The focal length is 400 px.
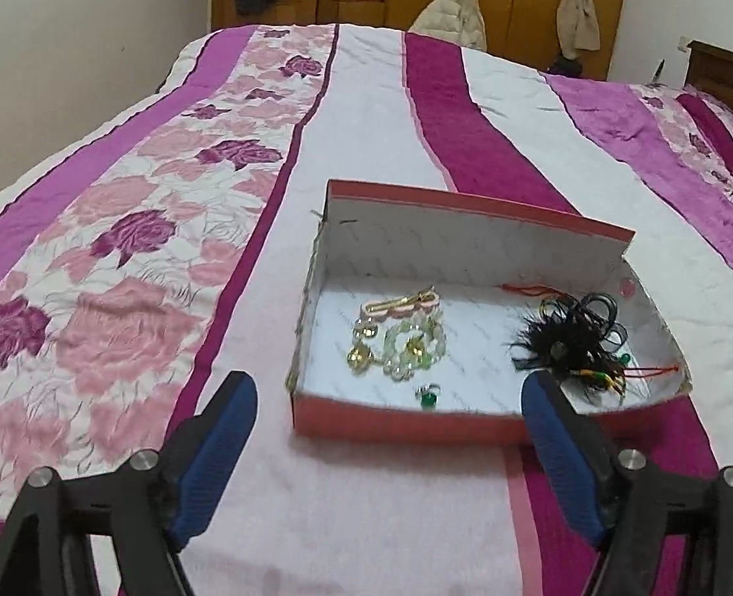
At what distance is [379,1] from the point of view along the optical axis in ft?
6.794

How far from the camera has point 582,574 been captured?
0.161 meters

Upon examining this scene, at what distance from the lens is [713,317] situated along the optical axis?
328 mm

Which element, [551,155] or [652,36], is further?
[652,36]

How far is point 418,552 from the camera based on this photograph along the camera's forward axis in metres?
0.178

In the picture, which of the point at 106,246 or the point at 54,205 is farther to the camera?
the point at 54,205

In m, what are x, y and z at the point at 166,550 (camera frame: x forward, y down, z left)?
(0.050, 0.042, 0.033)

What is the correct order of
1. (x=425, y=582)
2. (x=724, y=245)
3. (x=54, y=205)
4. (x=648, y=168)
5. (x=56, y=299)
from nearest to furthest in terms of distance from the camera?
(x=425, y=582), (x=56, y=299), (x=54, y=205), (x=724, y=245), (x=648, y=168)

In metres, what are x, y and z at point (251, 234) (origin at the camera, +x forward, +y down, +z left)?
(0.361, -0.059, 0.109)

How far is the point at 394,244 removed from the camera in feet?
1.057

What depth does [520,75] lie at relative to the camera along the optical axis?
3.301 ft

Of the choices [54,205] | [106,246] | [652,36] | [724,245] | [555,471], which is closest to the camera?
[555,471]

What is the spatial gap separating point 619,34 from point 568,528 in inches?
117.12

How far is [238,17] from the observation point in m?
2.406

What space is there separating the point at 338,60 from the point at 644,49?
2.086 meters

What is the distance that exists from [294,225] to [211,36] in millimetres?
1014

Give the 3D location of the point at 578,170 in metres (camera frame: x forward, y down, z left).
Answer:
(0.615, -0.225, -0.378)

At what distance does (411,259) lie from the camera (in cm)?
33.2

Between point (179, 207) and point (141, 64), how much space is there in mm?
2198

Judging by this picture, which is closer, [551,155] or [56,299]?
[56,299]

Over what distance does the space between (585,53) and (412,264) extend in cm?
271.1

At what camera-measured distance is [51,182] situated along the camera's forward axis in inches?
17.05

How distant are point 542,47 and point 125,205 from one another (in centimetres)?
265.2
